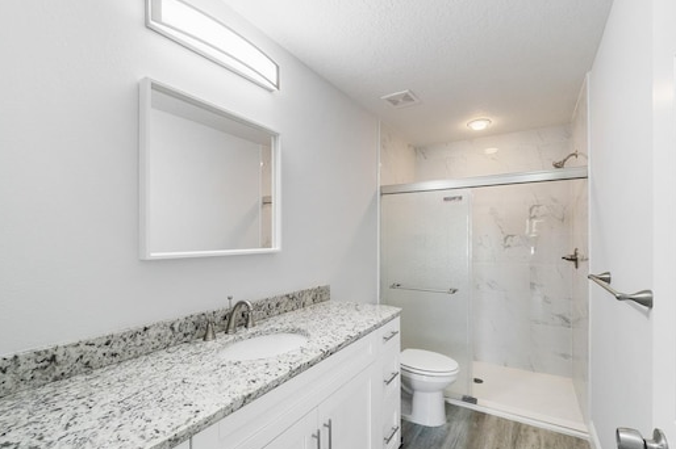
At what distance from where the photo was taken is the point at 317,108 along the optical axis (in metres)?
2.04

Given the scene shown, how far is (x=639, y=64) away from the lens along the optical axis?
968mm

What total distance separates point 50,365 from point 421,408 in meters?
2.06

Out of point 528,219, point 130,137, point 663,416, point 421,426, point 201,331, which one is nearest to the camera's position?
point 663,416

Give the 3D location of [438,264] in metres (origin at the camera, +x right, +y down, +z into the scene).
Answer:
(0.84, 0.32, 2.54)

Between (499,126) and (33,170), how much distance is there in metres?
3.08

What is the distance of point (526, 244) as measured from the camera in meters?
2.85

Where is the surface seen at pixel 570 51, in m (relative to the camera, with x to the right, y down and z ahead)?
(1.30, -0.97, 1.63)

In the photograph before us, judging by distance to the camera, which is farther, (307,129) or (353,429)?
(307,129)

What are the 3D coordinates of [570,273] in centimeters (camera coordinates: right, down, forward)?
(206, 43, 265)

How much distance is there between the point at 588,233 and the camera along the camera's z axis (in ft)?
6.02

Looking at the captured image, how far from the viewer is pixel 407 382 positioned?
222 centimetres

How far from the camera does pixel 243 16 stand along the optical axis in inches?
60.3

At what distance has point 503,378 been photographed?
275 centimetres

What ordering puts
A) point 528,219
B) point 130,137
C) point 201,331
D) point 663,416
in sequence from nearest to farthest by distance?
point 663,416, point 130,137, point 201,331, point 528,219

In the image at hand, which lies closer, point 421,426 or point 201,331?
point 201,331

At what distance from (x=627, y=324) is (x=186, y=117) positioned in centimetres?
191

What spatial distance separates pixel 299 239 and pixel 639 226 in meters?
1.53

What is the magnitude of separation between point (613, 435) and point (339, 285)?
1.59 m

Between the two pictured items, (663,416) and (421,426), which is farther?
(421,426)

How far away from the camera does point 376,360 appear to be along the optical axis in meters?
1.61

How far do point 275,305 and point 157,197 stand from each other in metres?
0.78

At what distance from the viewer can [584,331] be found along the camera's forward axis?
2.05 meters
